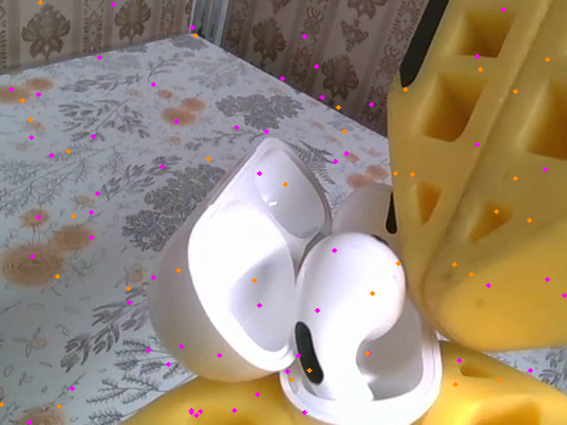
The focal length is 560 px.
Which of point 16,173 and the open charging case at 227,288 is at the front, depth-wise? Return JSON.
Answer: {"answer": "open charging case at 227,288"}
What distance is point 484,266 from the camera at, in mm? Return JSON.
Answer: {"answer_mm": 64}
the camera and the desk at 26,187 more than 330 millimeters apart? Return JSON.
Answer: {"answer": true}
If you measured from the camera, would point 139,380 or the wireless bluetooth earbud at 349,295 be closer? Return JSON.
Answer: {"answer": "wireless bluetooth earbud at 349,295"}
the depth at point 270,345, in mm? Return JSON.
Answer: {"answer_mm": 71}
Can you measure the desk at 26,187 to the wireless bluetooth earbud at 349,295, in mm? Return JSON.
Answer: {"answer_mm": 522}
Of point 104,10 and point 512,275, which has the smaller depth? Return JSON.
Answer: {"answer": "point 512,275"}
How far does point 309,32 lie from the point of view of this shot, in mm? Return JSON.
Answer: {"answer_mm": 858}
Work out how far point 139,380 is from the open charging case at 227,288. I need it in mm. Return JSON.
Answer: {"answer_mm": 363}
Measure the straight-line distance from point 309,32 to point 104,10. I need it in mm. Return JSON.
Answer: {"answer_mm": 297}
